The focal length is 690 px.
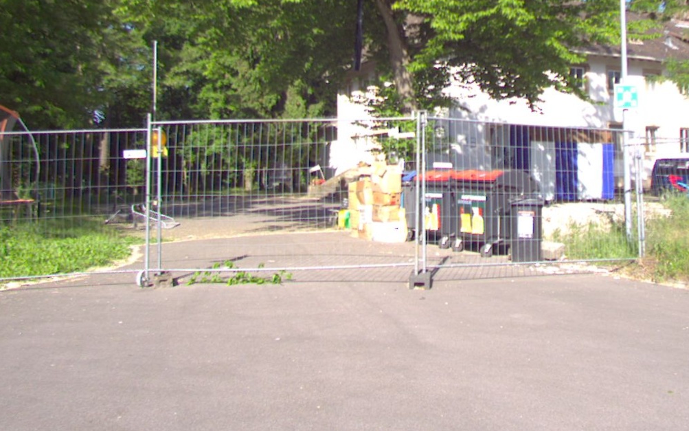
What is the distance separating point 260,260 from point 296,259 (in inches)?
24.2

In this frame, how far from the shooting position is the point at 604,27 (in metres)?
15.2

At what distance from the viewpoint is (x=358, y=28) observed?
17747mm

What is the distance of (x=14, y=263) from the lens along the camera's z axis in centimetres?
1102

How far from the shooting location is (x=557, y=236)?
11.9m

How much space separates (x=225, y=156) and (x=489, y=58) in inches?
1547

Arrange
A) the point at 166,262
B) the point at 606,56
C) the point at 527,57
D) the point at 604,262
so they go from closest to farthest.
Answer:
1. the point at 604,262
2. the point at 166,262
3. the point at 527,57
4. the point at 606,56

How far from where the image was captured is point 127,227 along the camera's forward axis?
2448 centimetres

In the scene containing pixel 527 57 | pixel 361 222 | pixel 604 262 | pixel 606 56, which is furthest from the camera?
pixel 606 56

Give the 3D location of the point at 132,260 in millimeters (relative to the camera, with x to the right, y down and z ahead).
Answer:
(-3717, 745, 12847)

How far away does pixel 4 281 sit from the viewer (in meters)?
9.96

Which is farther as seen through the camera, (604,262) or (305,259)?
(305,259)

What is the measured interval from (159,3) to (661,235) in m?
12.7

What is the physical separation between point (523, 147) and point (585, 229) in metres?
9.36

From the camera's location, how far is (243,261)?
38.5 feet

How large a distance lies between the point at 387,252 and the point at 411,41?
8.36 metres

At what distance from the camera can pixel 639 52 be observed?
3652cm

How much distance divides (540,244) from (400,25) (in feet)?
24.5

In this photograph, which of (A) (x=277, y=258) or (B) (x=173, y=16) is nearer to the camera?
(A) (x=277, y=258)

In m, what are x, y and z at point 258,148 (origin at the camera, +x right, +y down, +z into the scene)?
(-4.91, -3.87, 40.60)

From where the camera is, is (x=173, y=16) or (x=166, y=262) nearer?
(x=166, y=262)

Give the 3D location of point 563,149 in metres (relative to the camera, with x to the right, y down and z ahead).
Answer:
(7.03, -2.02, 21.27)

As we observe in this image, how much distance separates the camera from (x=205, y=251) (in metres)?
13.7
